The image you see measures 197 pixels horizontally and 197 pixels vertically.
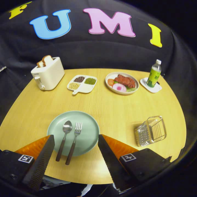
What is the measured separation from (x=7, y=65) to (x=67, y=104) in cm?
86.6

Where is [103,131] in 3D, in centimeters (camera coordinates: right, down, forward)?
(2.4, 14.2, 32.4)

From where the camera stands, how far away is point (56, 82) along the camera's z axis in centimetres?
51.5

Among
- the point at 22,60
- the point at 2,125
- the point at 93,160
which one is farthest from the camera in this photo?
the point at 22,60

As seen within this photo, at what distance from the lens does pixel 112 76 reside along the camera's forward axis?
0.575 meters

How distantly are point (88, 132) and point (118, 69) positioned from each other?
0.621 m

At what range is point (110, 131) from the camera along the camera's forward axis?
0.323 metres

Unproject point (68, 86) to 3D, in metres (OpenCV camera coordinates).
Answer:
(-0.172, -0.080, 0.498)

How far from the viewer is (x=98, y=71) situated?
672mm

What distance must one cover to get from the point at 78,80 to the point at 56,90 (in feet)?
0.518

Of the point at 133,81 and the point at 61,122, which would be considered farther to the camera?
the point at 133,81

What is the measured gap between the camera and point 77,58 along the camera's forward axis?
62.7 centimetres

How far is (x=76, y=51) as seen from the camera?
0.578 m

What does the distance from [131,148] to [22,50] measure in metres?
0.960

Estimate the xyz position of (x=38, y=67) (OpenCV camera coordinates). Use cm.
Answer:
(-34.6, -22.9, 42.0)

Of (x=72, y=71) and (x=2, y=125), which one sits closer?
(x=2, y=125)

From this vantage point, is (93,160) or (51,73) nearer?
(93,160)

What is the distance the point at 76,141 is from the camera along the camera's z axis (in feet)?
0.929

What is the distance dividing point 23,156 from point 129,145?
334 millimetres

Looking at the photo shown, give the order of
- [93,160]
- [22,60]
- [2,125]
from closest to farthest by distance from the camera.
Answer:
1. [93,160]
2. [2,125]
3. [22,60]

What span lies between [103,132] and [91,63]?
58.7 centimetres

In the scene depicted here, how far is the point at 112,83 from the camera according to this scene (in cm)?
52.3

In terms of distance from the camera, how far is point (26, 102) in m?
0.415
